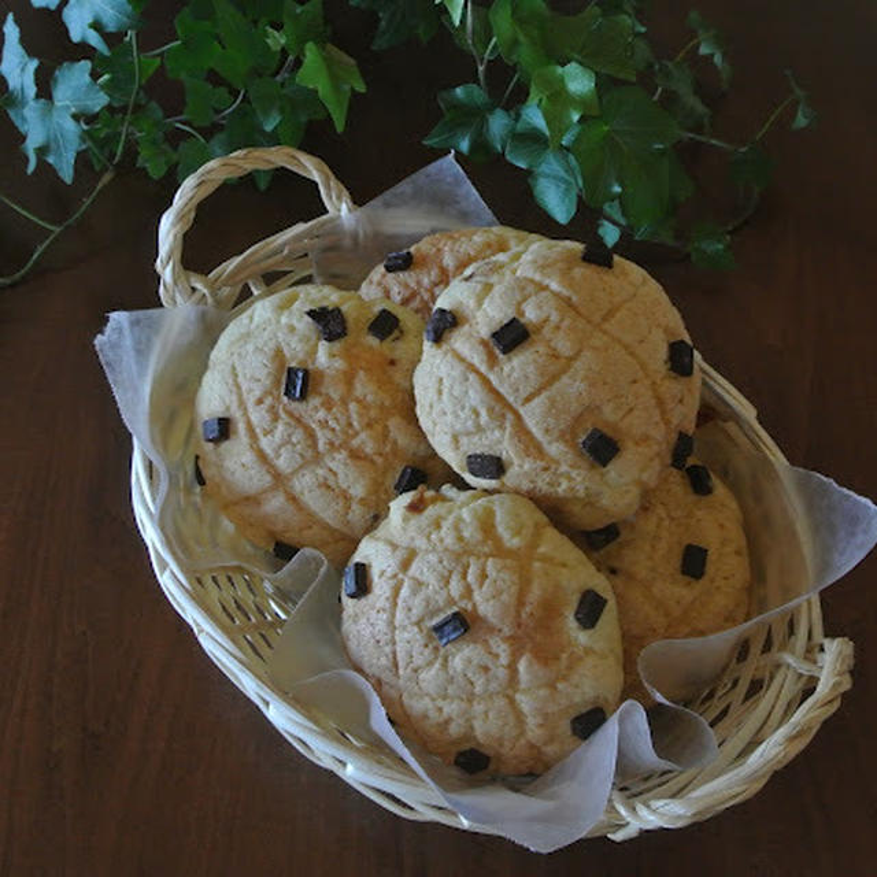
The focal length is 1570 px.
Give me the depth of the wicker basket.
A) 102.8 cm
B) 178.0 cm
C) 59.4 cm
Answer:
C)
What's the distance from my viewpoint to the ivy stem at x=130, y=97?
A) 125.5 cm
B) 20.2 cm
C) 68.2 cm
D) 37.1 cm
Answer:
C)
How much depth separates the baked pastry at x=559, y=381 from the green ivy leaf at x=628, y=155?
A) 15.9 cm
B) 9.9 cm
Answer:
B)
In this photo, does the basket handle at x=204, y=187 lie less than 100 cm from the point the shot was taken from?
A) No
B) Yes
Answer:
B)
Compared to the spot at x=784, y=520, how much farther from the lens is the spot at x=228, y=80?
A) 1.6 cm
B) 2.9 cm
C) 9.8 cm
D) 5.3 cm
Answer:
C)
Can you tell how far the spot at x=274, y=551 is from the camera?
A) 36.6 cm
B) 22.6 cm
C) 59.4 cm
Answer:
C)
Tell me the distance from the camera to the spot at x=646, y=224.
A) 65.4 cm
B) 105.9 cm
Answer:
A)
